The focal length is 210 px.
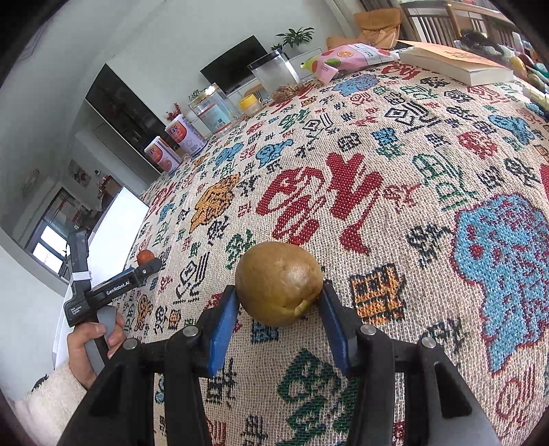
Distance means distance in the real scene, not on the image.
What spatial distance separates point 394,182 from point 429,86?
0.208 meters

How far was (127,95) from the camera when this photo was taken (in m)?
2.049

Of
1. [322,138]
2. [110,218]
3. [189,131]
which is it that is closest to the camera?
[322,138]

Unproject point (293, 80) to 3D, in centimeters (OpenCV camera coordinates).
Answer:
(3.4, -34.0, 37.1)

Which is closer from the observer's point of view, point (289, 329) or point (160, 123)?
point (289, 329)

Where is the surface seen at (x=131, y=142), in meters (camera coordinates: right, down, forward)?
(-2.481, -1.590, 2.702)

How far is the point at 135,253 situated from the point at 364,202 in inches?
17.25

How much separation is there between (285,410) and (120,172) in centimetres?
500.1

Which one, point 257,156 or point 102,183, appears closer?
point 257,156

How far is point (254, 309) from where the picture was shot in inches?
4.20

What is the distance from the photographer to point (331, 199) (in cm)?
16.7

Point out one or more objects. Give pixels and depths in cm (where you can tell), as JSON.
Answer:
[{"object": "cream fleece sleeve", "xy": [51, 395]}, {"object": "brown fruit", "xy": [279, 283], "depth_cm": 10.2}]

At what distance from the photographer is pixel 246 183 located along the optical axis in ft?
0.816

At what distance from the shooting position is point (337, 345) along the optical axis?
72 millimetres

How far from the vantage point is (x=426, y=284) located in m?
0.092

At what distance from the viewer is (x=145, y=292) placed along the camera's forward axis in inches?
10.13

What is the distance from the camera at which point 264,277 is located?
10.3cm

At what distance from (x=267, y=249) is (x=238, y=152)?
11.24 inches
